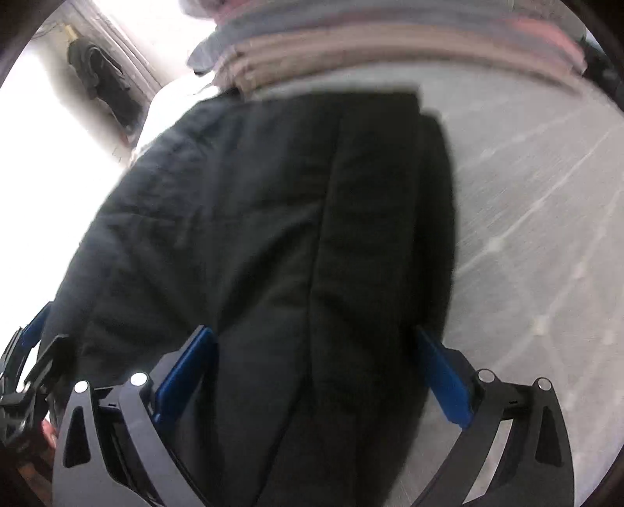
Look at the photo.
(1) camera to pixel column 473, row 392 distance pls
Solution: Around 0.062 metres.
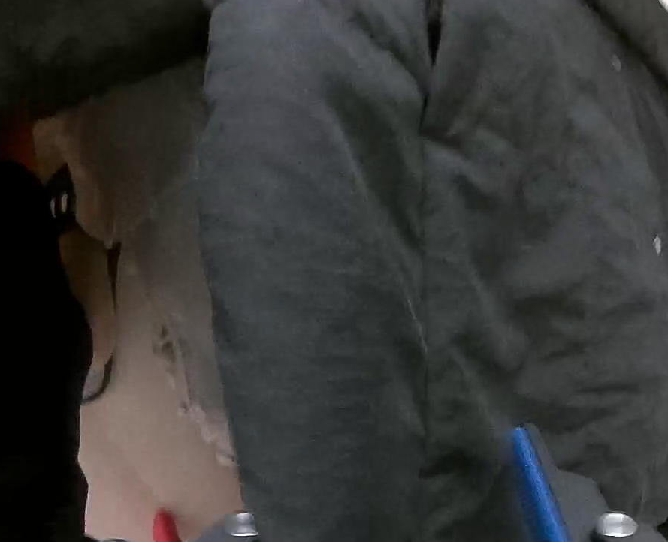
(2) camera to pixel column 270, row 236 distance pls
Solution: Around 0.096 metres.
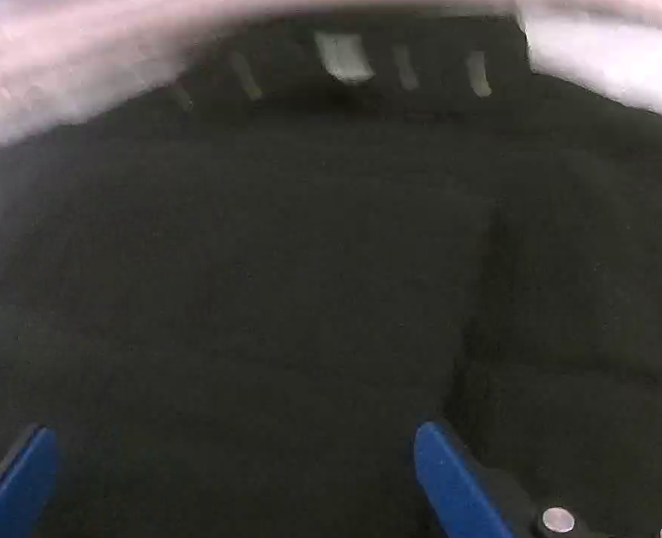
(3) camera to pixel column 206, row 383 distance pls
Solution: Around 0.180 metres.
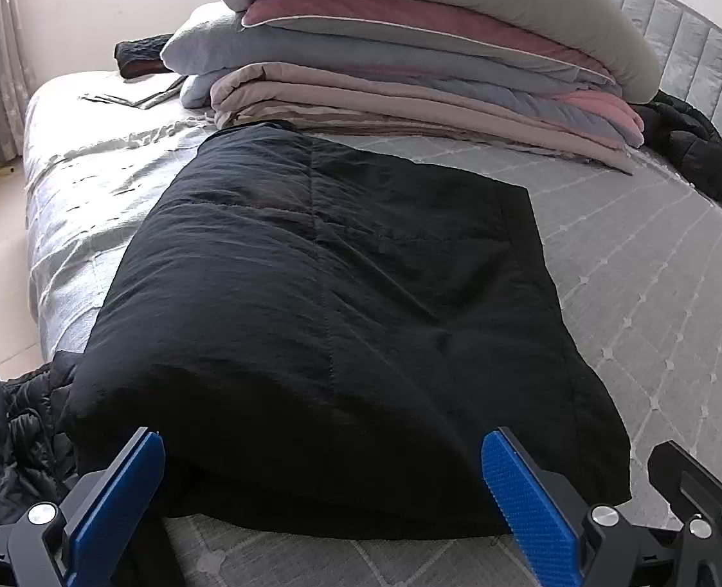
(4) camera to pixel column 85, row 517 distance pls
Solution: Around 0.058 metres.
